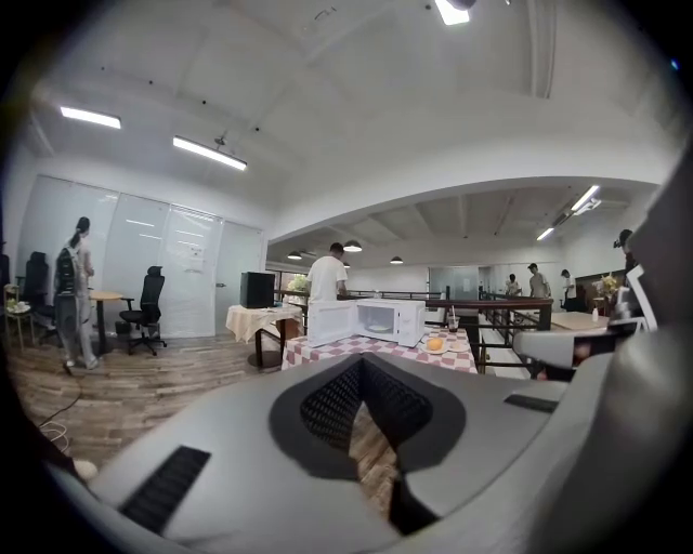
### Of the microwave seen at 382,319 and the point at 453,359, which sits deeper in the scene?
the microwave seen at 382,319

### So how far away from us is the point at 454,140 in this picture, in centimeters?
about 134.7cm

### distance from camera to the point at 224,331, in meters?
about 2.662m

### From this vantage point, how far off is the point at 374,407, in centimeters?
about 8.6cm

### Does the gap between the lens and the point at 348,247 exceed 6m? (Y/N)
N

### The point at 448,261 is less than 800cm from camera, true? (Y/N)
Y

